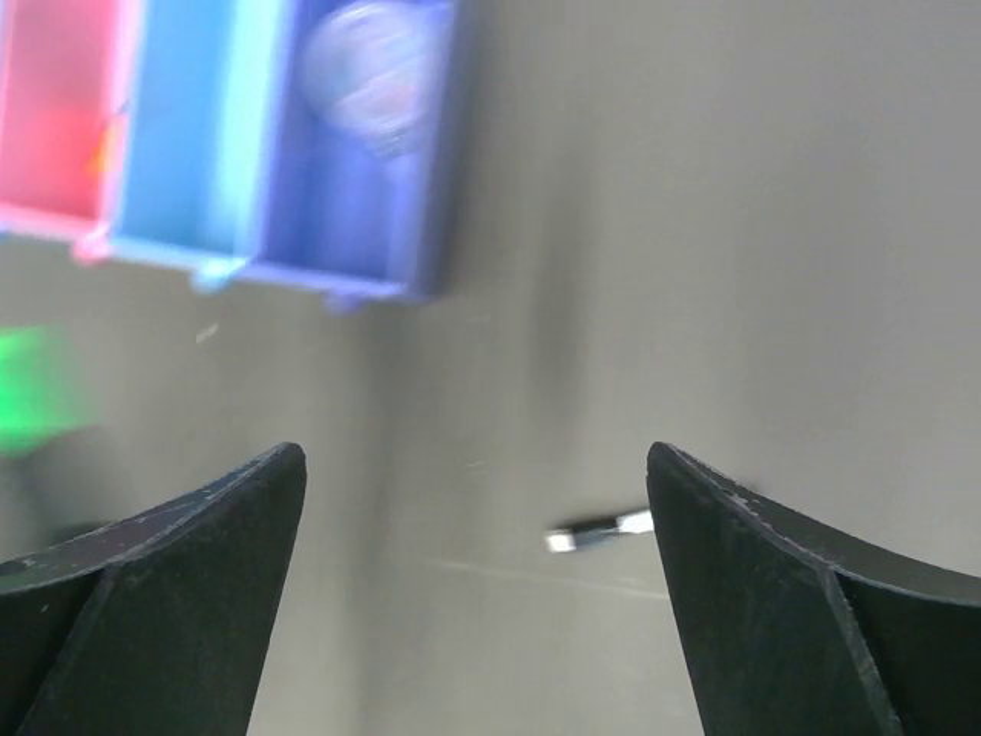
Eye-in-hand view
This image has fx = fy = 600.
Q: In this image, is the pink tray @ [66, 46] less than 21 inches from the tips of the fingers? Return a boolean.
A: true
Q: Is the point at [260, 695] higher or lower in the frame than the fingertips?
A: lower
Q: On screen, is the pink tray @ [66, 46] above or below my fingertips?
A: above
